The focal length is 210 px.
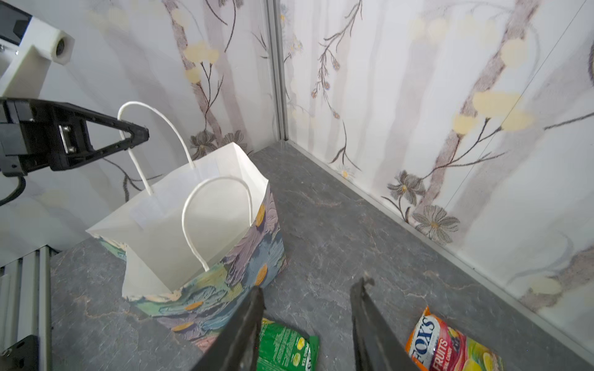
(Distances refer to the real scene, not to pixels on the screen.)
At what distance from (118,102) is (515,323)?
3.114ft

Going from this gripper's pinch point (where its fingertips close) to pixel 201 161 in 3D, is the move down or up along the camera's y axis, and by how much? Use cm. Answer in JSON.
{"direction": "up", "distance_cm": 7.5}

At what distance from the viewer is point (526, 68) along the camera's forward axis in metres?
0.311

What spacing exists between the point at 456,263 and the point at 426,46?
45.9 centimetres

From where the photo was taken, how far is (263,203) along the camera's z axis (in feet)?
0.890

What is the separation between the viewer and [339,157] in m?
0.687

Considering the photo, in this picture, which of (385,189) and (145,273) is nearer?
(145,273)

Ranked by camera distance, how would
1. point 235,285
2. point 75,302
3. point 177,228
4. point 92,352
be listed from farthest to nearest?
point 75,302 > point 92,352 > point 177,228 > point 235,285

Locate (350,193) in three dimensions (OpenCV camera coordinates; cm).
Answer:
(14.0, 4.3, 63.5)

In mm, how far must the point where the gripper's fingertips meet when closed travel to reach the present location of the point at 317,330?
374

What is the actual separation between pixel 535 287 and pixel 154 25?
954 mm

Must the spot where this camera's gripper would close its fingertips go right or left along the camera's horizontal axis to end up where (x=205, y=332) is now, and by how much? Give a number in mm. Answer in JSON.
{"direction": "left", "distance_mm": 31}

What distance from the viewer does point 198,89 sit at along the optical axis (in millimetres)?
589

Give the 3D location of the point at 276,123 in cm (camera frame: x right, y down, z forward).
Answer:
(-11.2, -20.4, 82.7)

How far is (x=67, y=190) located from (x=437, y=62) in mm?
847

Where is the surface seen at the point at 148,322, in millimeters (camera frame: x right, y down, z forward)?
(-306, 264, 409)

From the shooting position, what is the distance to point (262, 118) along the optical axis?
0.778 meters

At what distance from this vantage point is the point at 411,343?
36.4cm

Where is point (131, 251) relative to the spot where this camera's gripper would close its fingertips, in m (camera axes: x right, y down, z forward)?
(-0.190, 0.025, 0.137)

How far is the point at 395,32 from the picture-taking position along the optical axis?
1.370 feet

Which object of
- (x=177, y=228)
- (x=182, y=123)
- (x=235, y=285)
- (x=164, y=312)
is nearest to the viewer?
(x=164, y=312)

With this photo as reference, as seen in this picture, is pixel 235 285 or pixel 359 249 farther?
pixel 359 249

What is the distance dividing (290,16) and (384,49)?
29.8 cm

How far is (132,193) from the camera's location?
23.62 inches

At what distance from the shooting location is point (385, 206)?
620mm

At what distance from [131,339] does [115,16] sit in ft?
1.924
